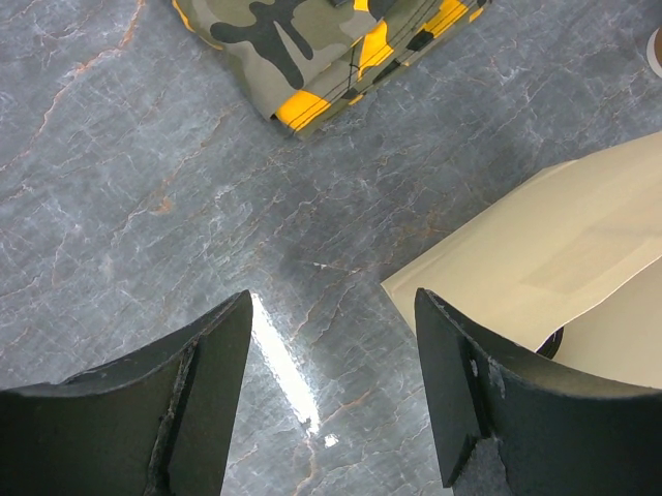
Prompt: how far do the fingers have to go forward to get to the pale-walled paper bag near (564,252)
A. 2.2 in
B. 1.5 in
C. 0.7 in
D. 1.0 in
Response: B.

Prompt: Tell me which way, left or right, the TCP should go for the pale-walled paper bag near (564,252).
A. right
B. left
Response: A.

